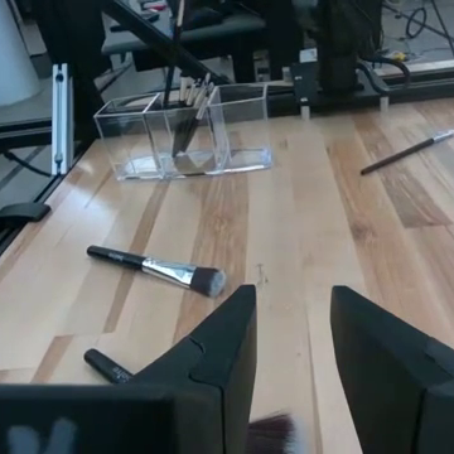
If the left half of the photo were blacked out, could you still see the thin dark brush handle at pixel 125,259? no
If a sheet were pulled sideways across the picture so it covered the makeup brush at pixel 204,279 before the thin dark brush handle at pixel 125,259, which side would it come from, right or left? right
